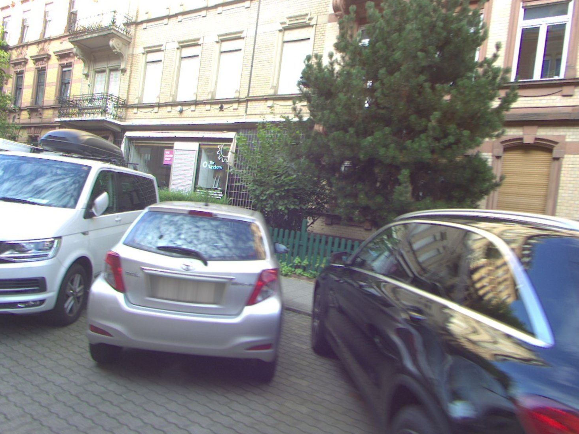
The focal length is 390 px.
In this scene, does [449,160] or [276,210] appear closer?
[449,160]

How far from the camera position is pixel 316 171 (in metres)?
8.54

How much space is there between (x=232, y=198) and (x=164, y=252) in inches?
427

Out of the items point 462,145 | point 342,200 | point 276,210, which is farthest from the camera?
point 276,210

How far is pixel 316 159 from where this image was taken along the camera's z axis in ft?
29.1

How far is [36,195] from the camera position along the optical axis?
5.55 m

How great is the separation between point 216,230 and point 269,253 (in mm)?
508

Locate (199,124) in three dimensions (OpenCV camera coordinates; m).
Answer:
(-3.49, -3.44, 15.01)

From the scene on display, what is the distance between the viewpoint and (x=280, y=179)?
930 cm

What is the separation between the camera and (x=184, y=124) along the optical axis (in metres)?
15.3

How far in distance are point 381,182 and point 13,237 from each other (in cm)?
676

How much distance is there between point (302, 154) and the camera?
364 inches

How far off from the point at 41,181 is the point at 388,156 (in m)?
5.77

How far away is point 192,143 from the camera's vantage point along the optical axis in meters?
15.3

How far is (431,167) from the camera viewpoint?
7.94 meters

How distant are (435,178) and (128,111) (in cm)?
1417

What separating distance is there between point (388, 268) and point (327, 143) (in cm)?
624

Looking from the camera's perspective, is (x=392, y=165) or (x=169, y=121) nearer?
(x=392, y=165)

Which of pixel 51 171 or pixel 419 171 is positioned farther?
pixel 419 171

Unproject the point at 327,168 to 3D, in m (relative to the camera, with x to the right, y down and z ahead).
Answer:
(0.86, -1.07, 8.99)

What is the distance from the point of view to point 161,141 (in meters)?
16.1

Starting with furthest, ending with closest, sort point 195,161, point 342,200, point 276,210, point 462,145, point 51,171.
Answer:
point 195,161 > point 276,210 > point 342,200 > point 462,145 > point 51,171

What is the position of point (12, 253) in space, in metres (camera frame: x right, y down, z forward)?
(-2.65, 0.34, 3.60)
